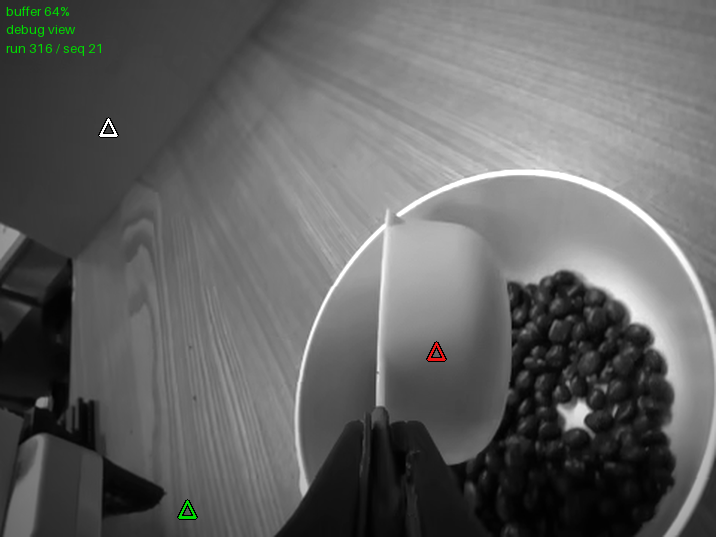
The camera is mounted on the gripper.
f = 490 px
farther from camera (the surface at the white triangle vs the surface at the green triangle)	The surface at the white triangle
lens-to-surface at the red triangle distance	11.8 centimetres
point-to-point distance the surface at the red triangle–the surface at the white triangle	82.9 centimetres
